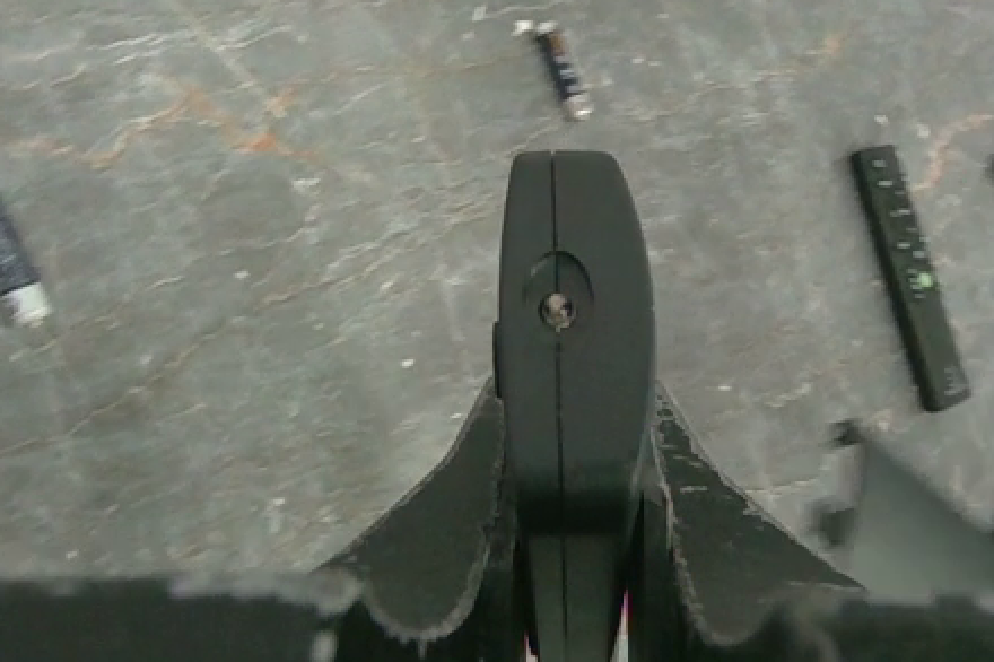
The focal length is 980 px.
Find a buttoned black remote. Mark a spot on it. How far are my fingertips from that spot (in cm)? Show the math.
Where the fingertips would meet: pixel (583, 407), depth ≈ 14.9 cm
Buttoned black remote: pixel (911, 283), depth ≈ 54.1 cm
Ahead = object depth - fingertip depth = 54.1 - 14.9 = 39.2 cm
Right of the fingertips ≈ 17.7 cm
Down from the fingertips ≈ -1.7 cm
Total distance = √(ahead² + right² + down²) = √(39.2² + 17.7² + (-1.7)²) = 43.0 cm
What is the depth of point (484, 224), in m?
0.369
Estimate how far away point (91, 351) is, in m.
0.268
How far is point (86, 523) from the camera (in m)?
0.258
